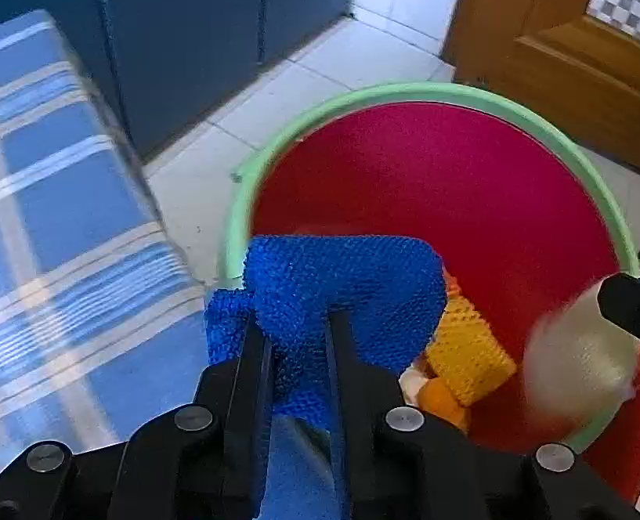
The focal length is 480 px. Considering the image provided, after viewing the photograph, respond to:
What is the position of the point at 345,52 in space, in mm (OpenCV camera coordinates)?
(68, -536, 1169)

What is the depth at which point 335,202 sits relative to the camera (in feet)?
1.132

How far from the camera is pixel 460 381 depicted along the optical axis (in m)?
0.361

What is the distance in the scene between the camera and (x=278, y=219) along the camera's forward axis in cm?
28.1

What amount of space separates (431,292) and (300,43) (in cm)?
113.4

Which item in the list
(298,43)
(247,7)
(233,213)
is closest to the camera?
(233,213)

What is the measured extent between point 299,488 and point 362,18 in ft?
4.355

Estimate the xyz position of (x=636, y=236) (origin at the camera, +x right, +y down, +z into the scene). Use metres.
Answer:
(0.727, -0.032, 0.939)

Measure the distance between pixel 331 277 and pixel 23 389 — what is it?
5.18 inches

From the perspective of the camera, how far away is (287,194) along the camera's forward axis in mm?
287

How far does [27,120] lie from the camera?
0.230 meters

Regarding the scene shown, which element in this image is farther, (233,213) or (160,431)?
(233,213)

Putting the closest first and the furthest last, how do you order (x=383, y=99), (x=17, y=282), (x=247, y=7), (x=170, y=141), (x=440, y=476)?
(x=440, y=476)
(x=17, y=282)
(x=383, y=99)
(x=247, y=7)
(x=170, y=141)

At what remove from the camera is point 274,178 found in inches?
10.26

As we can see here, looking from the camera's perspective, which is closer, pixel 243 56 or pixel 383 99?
pixel 383 99

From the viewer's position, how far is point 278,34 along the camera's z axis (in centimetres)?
101.8

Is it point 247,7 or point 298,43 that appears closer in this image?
point 247,7

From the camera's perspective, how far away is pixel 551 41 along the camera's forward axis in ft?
2.942

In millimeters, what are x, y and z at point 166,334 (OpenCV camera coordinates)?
(-59, 30, 179)

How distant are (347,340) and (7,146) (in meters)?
0.225

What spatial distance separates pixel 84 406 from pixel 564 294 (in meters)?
0.307

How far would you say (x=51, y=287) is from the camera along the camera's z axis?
0.182 metres

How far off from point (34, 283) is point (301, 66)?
1.058m
